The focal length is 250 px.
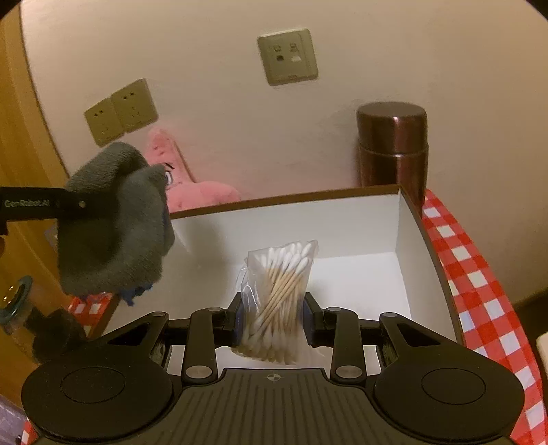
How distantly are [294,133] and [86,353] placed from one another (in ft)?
1.444

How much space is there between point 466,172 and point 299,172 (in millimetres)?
378

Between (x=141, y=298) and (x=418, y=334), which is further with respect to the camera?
(x=141, y=298)

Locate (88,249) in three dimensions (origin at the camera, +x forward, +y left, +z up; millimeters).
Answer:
(146, 129, -9)

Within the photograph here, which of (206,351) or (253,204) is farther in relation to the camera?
(253,204)

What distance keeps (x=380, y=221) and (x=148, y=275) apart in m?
0.283

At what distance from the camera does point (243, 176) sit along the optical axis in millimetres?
482

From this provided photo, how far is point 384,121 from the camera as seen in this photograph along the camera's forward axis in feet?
0.965

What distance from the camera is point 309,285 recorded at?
0.352m

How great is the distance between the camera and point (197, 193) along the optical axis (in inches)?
16.46

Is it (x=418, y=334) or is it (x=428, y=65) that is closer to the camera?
(x=418, y=334)

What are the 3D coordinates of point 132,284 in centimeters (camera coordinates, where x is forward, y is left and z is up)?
(16.3, 10.1, -3.4)

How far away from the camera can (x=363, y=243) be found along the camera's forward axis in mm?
351

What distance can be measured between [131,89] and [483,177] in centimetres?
76.5

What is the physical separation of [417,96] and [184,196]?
1.475 ft

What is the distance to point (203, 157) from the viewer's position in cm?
46.0

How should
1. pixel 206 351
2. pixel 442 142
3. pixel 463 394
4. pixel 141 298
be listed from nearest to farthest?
pixel 463 394, pixel 206 351, pixel 141 298, pixel 442 142

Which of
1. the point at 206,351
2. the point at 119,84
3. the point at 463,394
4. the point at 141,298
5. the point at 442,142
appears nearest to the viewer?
the point at 463,394

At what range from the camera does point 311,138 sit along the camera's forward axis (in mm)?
429

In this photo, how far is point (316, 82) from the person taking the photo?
0.365 metres

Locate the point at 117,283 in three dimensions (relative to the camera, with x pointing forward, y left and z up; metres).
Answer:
(0.156, 0.110, -0.034)

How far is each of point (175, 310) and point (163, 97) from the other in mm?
369

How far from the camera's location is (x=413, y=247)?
25.8 centimetres
